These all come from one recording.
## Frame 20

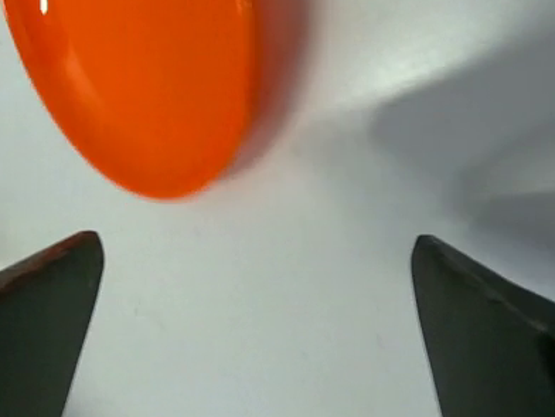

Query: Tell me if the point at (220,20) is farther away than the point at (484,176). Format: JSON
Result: {"result": true}
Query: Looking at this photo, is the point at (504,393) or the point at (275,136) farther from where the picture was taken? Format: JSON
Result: {"result": "point at (275,136)"}
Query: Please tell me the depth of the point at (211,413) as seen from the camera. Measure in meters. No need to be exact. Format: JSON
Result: {"result_m": 0.29}
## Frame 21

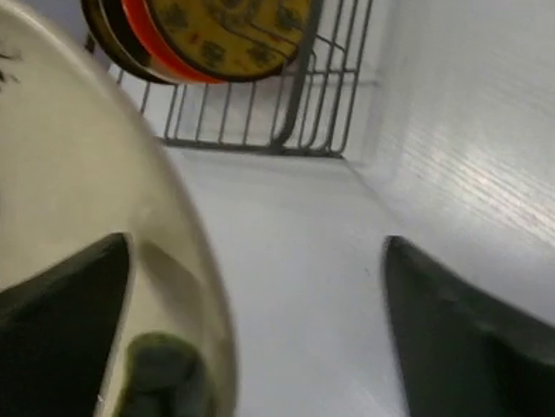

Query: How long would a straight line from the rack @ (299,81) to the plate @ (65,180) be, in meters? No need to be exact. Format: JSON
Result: {"result_m": 0.30}
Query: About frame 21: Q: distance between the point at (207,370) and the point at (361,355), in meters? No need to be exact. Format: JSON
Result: {"result_m": 0.26}
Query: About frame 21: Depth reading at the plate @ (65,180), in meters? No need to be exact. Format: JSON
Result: {"result_m": 0.17}
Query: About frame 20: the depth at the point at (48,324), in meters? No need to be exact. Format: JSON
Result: {"result_m": 0.12}
